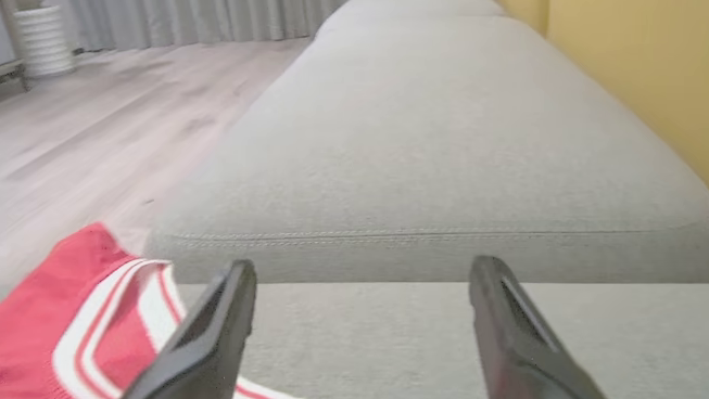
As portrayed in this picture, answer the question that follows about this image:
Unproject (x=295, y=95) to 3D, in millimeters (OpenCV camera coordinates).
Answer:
(-84, -148, 782)

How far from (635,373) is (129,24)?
3.930 metres

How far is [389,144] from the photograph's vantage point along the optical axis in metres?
0.563

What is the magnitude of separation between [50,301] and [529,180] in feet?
1.265

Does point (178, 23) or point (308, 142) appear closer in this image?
point (308, 142)

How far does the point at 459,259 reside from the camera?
1.484 feet

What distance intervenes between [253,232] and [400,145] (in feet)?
0.586

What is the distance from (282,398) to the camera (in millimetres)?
224

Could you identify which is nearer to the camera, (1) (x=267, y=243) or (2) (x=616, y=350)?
(2) (x=616, y=350)

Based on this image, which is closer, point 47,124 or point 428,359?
point 428,359

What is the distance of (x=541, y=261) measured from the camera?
442 millimetres

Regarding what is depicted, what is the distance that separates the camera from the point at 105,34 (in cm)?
364.3

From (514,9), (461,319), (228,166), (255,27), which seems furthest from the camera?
(255,27)

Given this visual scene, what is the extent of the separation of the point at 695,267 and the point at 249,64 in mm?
2656

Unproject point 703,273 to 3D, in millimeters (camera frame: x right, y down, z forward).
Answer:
(291, 62, 440)

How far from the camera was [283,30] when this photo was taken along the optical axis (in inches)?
138.62

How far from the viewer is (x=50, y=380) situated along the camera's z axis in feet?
0.753

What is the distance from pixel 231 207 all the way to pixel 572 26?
3.032ft

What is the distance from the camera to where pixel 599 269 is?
43.7cm

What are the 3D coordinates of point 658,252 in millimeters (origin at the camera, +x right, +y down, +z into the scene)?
(251, 44, 438)

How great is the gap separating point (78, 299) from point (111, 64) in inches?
131.51

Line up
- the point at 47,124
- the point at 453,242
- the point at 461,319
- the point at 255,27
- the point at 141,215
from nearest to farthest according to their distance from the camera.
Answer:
the point at 461,319 < the point at 453,242 < the point at 141,215 < the point at 47,124 < the point at 255,27

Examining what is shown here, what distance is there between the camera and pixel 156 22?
357.5cm
